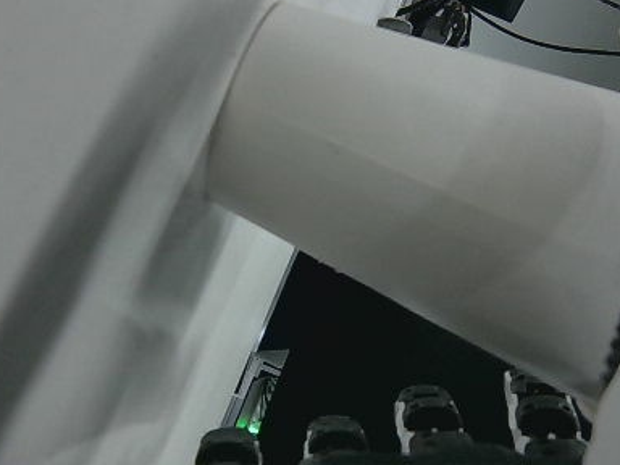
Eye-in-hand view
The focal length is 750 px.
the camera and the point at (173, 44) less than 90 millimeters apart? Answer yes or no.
no
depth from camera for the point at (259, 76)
Somewhere near 163 millimeters.
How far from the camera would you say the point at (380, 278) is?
Depth: 170 millimeters.
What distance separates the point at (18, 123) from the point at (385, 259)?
It comes to 97 millimeters.
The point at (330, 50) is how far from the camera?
It's roughly 166 millimeters from the lens.
